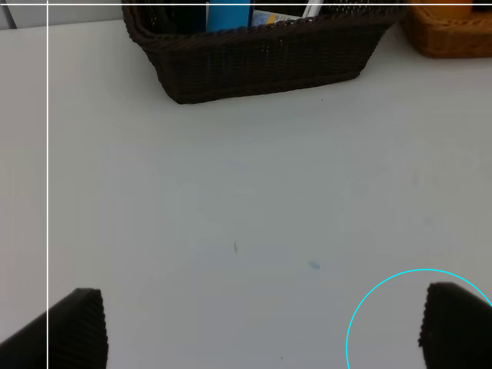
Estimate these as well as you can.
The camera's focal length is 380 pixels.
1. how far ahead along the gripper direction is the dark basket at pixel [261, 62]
37.5 centimeters
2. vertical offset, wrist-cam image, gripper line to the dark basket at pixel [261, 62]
up by 3.4 centimeters
